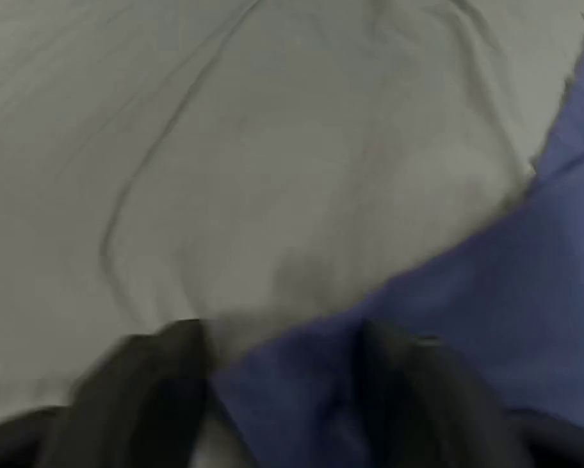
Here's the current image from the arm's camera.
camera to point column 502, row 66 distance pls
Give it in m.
~0.193 m

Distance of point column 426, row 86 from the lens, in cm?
~17.4 cm

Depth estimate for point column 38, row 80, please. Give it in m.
~0.158 m

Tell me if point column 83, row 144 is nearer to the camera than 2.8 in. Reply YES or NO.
NO

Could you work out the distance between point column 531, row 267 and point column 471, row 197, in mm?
~51 mm

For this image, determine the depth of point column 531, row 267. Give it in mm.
~152 mm

